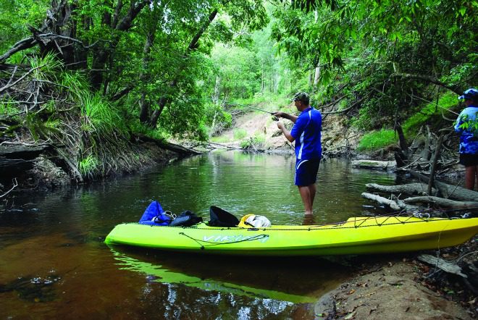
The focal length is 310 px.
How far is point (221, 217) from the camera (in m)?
3.855
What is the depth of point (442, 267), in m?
2.344
